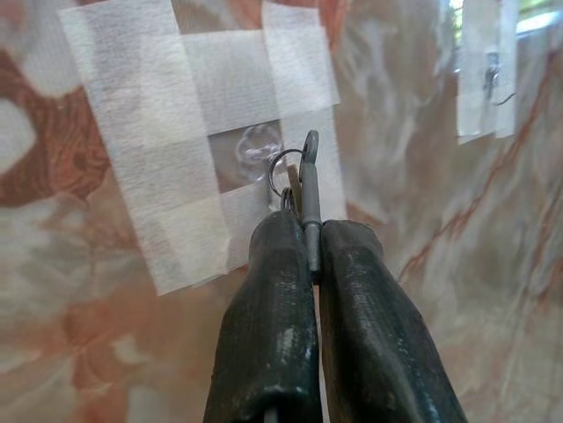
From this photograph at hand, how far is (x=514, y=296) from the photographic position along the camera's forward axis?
1.301ft

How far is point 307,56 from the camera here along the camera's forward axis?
152 millimetres

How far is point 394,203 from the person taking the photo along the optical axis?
214 millimetres

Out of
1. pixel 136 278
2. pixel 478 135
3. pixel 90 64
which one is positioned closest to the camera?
pixel 90 64

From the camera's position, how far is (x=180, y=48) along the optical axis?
12.0 cm

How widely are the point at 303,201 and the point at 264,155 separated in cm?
3.8

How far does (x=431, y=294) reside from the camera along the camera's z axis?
267 mm

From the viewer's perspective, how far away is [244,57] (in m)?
0.134

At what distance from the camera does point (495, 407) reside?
0.435 metres

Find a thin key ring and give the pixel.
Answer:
(283, 168)

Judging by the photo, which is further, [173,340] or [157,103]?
[173,340]

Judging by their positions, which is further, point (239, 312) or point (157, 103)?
point (157, 103)

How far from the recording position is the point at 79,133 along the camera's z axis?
0.108 m

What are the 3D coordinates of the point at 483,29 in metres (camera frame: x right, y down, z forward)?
(0.133, -0.121, 0.236)

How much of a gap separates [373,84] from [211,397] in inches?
6.52

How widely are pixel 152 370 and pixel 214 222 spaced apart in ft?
0.205

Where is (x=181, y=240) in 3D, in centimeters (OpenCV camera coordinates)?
(-3.8, 1.1, 13.4)

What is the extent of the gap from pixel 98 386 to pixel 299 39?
154 mm
